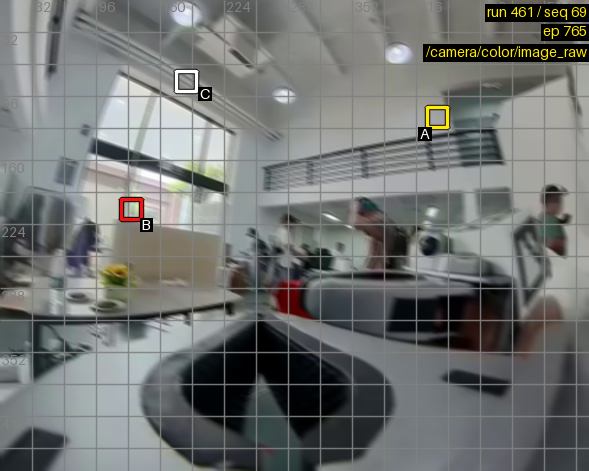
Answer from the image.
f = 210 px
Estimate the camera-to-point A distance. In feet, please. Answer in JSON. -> {"estimate_ft": 12.5}
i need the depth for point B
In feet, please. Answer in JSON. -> {"estimate_ft": 10.8}
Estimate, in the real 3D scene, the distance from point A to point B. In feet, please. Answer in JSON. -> {"estimate_ft": 22.4}
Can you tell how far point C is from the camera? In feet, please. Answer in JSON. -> {"estimate_ft": 11.3}
